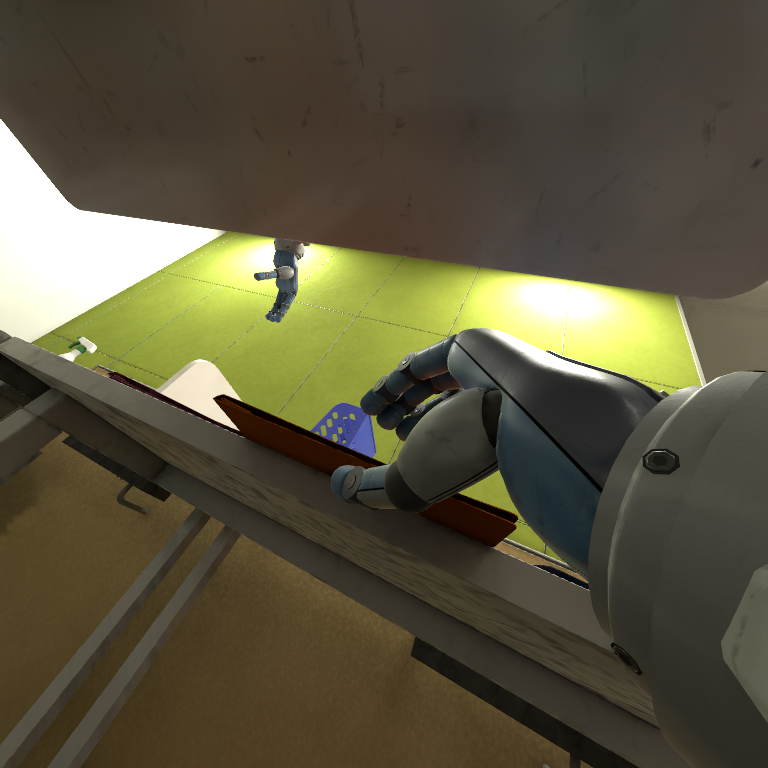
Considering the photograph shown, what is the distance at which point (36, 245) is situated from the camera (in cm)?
160.6

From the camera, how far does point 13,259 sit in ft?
5.073

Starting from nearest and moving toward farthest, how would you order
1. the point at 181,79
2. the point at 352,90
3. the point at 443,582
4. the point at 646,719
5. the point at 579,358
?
the point at 352,90 → the point at 181,79 → the point at 443,582 → the point at 646,719 → the point at 579,358

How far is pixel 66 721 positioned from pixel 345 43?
1.275m

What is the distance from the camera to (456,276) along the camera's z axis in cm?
182.8

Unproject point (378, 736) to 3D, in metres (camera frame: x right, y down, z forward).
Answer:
(-0.012, 0.753, 0.611)

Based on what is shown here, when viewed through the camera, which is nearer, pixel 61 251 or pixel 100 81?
pixel 100 81

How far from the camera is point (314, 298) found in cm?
177.8

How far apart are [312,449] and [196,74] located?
20.1cm

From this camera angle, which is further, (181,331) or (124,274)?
(124,274)

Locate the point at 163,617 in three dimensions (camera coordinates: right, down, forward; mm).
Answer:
(-532, 564, 691)

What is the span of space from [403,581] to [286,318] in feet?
5.177

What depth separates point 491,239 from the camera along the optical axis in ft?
0.419

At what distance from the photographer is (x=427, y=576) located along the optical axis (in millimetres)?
228

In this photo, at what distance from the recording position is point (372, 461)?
176mm

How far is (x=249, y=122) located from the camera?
135 millimetres

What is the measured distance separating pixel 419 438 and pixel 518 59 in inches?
4.74

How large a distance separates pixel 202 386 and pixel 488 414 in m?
0.745

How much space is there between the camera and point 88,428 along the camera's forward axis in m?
0.432

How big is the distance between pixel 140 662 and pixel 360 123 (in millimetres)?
1046

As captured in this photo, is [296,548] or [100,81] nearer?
[100,81]

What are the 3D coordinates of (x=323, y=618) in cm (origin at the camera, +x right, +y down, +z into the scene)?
(-15.8, 61.1, 74.5)

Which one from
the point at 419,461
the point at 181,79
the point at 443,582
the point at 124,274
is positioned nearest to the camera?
the point at 419,461
